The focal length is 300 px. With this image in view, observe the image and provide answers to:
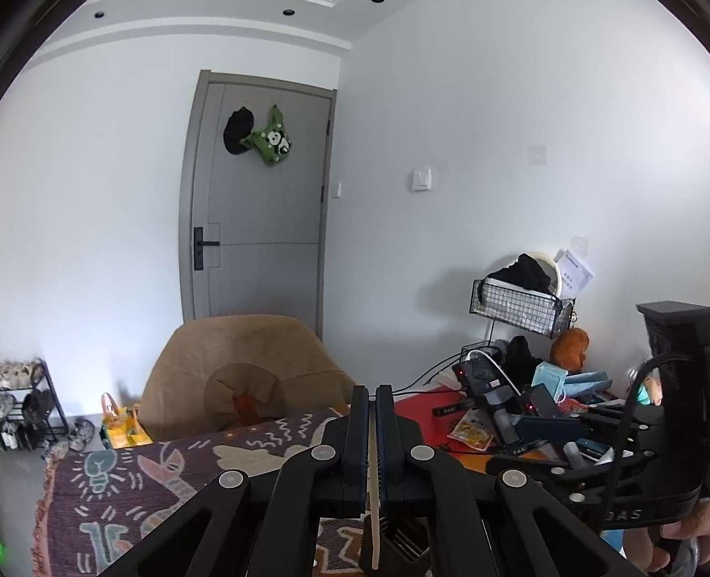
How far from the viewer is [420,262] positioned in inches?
44.90

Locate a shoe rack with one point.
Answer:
(15, 405)

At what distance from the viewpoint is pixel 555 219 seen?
2.171 ft

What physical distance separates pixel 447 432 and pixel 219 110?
1.782 m

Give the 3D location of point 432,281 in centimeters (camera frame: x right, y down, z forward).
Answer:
(29.0, -2.7, 108.8)

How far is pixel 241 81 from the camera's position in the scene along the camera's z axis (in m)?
1.327

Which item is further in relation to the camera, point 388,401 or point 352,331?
point 352,331

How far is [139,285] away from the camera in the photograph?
130.1 cm

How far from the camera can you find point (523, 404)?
43.2cm

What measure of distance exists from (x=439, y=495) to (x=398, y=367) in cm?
126.9

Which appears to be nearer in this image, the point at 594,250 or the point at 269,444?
the point at 269,444

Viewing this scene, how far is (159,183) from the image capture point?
4.117 feet

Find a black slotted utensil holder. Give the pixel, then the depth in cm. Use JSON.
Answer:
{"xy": [398, 559], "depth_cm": 18.4}

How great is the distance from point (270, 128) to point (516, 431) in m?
1.702

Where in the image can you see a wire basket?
(521, 303)

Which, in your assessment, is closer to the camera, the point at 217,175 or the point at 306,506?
the point at 306,506

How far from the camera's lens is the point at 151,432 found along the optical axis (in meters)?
0.535

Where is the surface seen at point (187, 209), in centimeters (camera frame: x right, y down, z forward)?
(-89.1, -43.8, 136.8)

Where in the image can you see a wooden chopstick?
(376, 527)

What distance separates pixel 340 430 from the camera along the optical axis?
9.4 cm

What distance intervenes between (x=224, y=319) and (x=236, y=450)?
362mm
